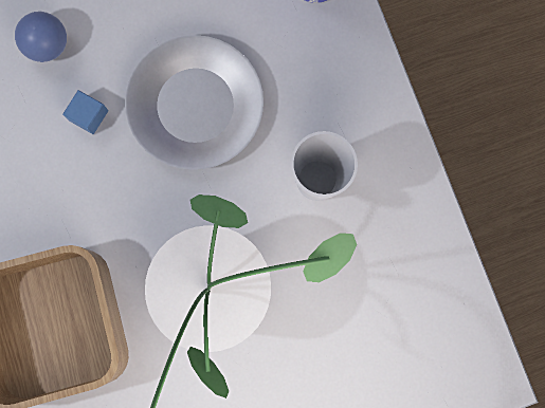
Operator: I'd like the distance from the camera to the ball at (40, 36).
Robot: ~89.4 cm
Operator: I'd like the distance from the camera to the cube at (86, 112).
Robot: ~90.6 cm
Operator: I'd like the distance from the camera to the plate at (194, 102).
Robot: ~93.9 cm
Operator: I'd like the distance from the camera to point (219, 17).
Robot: ~95.7 cm
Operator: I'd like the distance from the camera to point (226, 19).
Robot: ~95.7 cm
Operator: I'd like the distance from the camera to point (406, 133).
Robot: ~94.2 cm
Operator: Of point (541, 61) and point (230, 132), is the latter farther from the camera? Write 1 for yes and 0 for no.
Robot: 0
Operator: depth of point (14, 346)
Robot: ~90.2 cm
